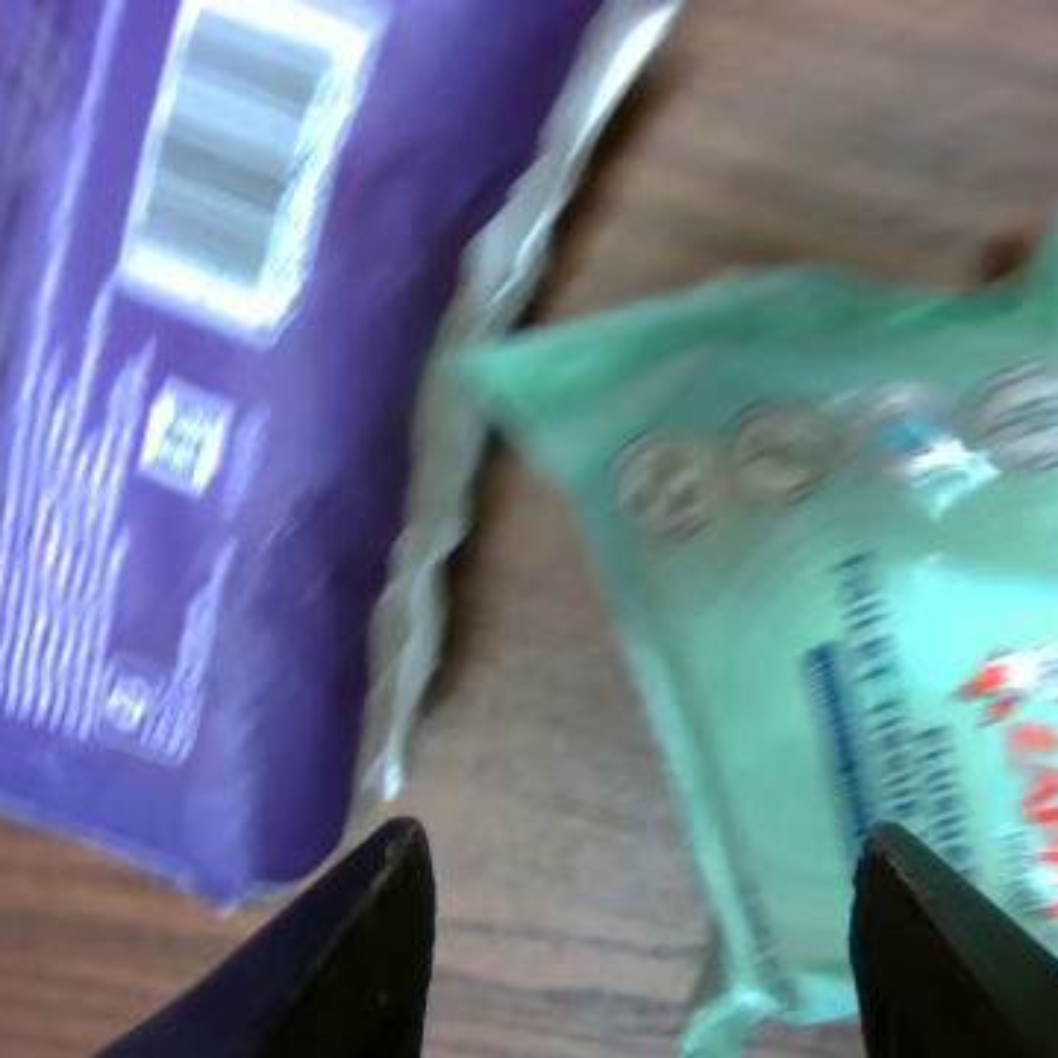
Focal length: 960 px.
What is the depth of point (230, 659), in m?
0.11
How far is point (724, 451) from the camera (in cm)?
12.0
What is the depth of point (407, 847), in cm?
8.6
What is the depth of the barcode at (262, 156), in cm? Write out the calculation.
Actual span ≈ 1.8 cm
Opposite edges: (154, 125), (329, 175)
Span in pixels = √((329 − 154)² + (175 − 125)²) = 182 px
Depth = focal length × actual span / span in pixels = 960 × 1.8 / 182 = 9.5 cm
